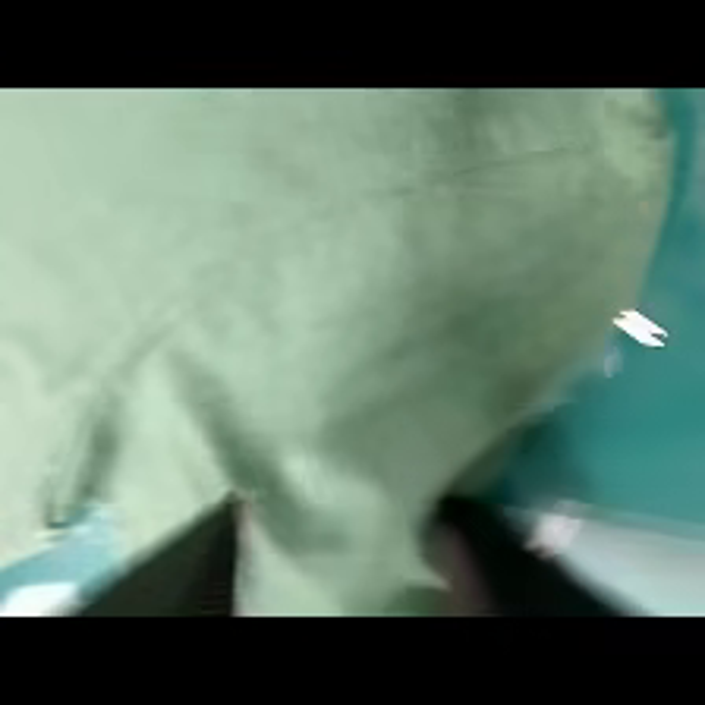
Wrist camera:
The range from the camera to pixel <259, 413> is 19 centimetres.
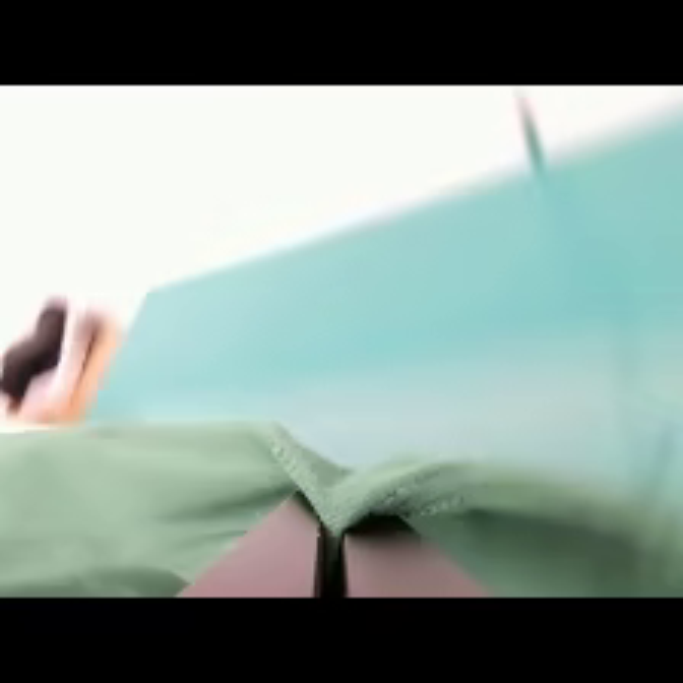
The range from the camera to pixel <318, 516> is 17 centimetres.
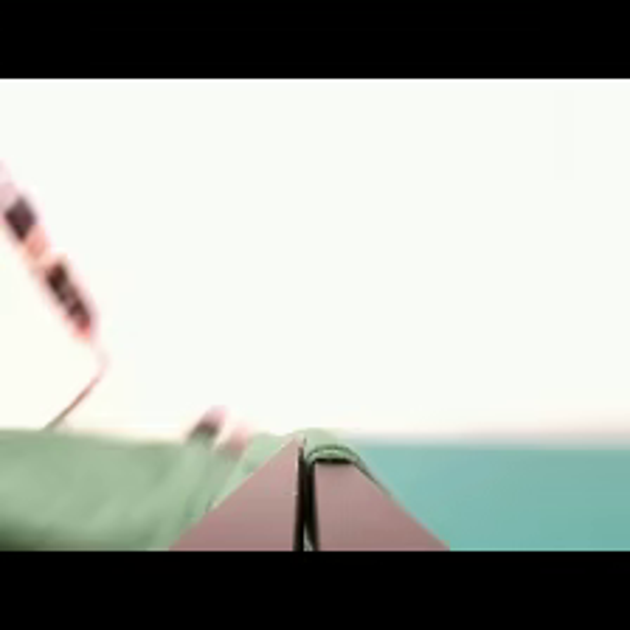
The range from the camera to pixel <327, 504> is 15 centimetres.
